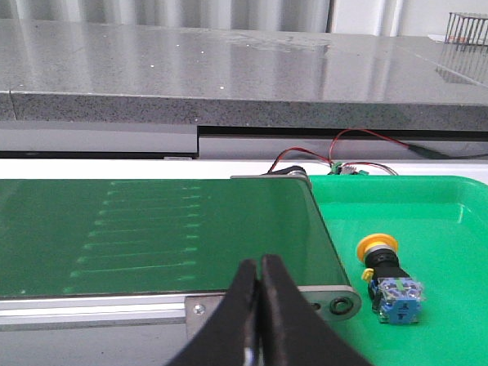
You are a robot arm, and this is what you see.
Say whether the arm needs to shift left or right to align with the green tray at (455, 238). right
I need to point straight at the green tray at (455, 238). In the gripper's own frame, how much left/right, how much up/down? Right: 20.6 cm and down: 14.0 cm
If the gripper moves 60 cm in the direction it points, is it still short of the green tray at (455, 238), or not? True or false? False
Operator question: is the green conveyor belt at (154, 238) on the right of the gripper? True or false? False
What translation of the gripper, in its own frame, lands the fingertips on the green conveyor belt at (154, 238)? Left: 8.1 cm, down: 7.8 cm and forward: 17.0 cm
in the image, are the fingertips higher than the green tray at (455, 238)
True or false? False
